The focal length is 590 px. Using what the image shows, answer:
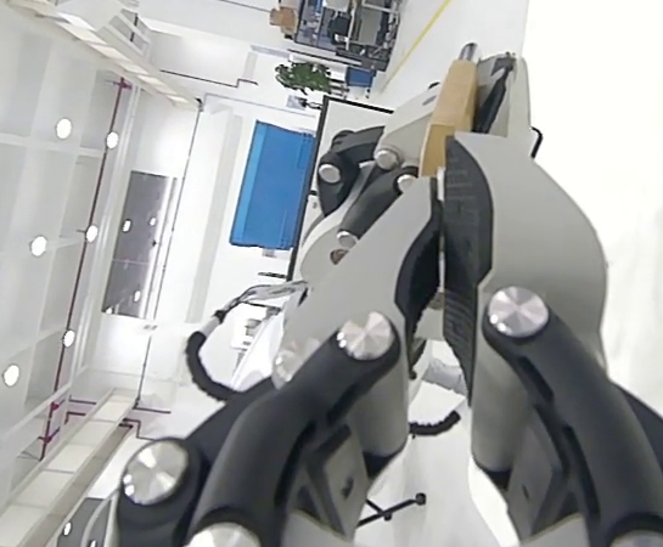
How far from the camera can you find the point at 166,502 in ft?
0.25

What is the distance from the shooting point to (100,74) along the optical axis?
20.415 ft

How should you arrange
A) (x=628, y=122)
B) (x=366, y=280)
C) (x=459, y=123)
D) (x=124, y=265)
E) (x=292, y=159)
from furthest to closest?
1. (x=124, y=265)
2. (x=292, y=159)
3. (x=628, y=122)
4. (x=459, y=123)
5. (x=366, y=280)

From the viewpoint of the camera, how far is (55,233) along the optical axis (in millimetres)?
5992

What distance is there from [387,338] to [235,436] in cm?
2.5

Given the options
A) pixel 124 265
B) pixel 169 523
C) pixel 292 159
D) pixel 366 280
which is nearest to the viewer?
pixel 169 523

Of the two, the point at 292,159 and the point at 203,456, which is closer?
the point at 203,456

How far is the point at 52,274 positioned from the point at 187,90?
7.711 feet

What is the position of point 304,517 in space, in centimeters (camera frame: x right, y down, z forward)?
(-0.2, 2.7, 7.0)

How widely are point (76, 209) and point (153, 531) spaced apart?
675.6 centimetres

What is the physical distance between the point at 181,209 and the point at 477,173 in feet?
21.64

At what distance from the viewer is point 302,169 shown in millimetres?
2186

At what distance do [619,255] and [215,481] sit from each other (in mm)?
346

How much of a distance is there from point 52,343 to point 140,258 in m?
1.16

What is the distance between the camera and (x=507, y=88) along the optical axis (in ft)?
0.53

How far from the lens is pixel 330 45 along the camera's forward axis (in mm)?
5625

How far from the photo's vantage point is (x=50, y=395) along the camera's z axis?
636.4 centimetres

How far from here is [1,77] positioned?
15.453 feet

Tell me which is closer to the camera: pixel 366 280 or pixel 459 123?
pixel 366 280

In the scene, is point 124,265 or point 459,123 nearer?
point 459,123

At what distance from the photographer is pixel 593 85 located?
1.327 ft

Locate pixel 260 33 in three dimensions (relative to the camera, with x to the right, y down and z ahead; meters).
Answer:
(-0.651, -2.260, 5.280)

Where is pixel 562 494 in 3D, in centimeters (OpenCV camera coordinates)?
(3.0, 2.8, 7.6)
